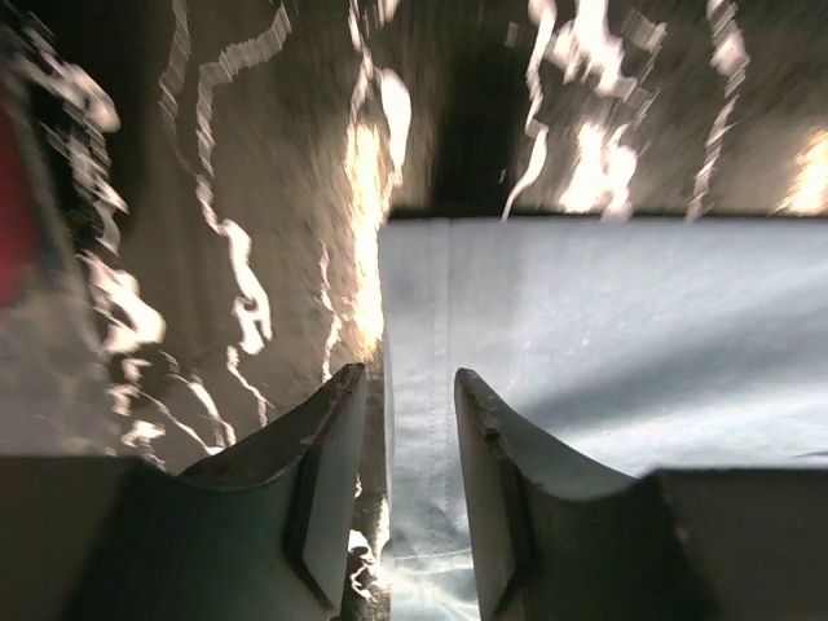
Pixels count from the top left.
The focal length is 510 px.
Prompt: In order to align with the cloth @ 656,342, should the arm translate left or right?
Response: right

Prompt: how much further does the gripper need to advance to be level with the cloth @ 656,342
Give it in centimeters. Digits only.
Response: 2.3

